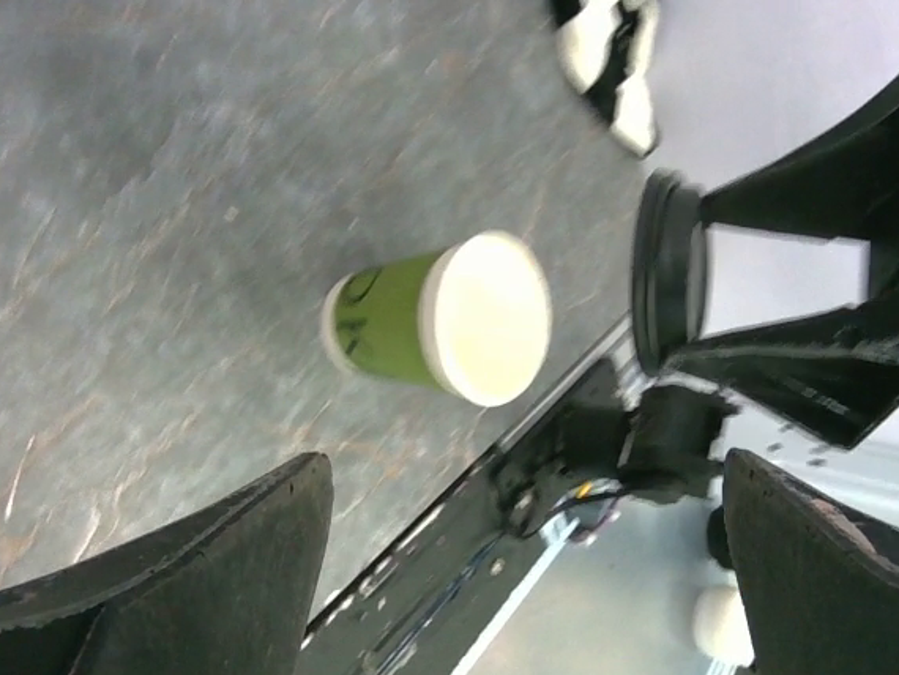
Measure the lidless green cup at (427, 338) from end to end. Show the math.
True size ≈ 13.1 cm
Edge pixels: (337, 367), (549, 300)
Size in pixels = sqrt((549 - 337)^2 + (367 - 300)^2) = 222 px
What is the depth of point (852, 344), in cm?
22.1
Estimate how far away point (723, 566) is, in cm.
87.7
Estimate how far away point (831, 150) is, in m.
0.271
